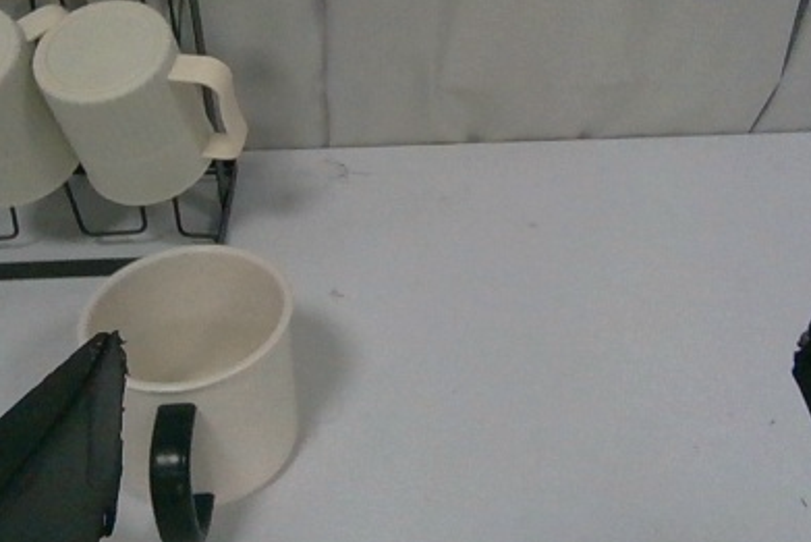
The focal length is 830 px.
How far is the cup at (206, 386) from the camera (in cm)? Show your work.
Real span ~ 12.0 cm
Edge pixels: (165, 251), (240, 498)
Span in the image = sqrt((240 - 165)**2 + (498 - 251)**2) = 258 px
Depth = focal length * real span / span in the image = 830 * 12.0 / 258 = 38.6 cm
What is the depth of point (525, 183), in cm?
60.7
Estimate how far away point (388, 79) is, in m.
0.61
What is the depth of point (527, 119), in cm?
64.1
